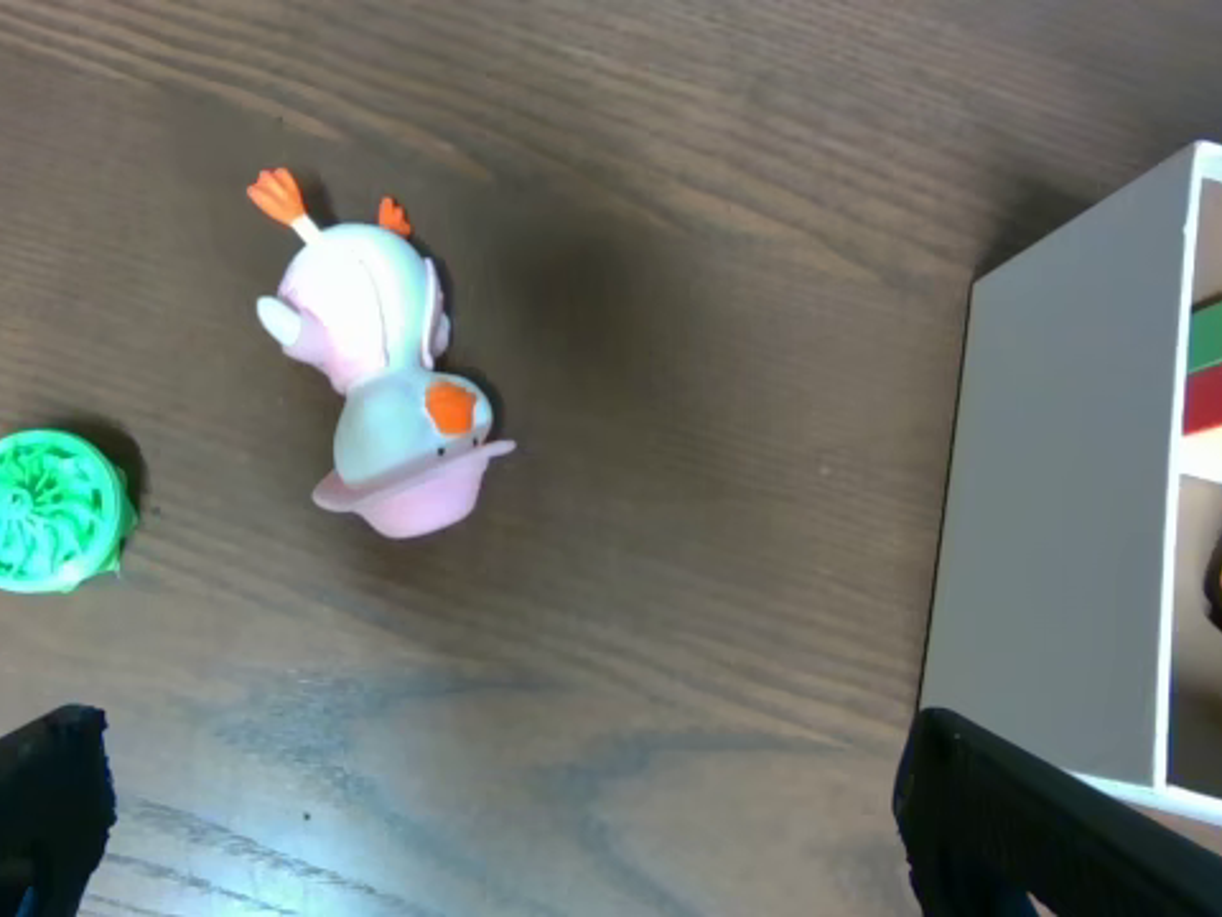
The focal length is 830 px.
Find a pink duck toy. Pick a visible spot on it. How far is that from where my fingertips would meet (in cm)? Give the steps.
Where the fingertips would meet: at (483, 753), depth ≈ 9.5 cm
Pink duck toy: at (352, 317), depth ≈ 25.9 cm
Ahead = object depth - fingertip depth = 25.9 - 9.5 = 16.4 cm
Right of the fingertips ≈ -4.3 cm
Down from the fingertips ≈ -7.8 cm
Total distance = sqrt(ahead^2 + right^2 + down^2) = sqrt(16.4^2 + (-4.3)^2 + (-7.8)^2) = 18.7 cm
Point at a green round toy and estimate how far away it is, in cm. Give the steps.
Position in the image: (42, 513)
Opposite edges: (43, 431), (43, 592)
Span in pixels = 592 - 431 = 161 px
True span ≈ 5.1 cm
Depth = focal length * true span / span in pixels = 830 * 5.1 / 161 = 26.3 cm
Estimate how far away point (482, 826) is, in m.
0.276
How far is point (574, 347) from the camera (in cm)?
31.5
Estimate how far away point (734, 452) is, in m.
0.313
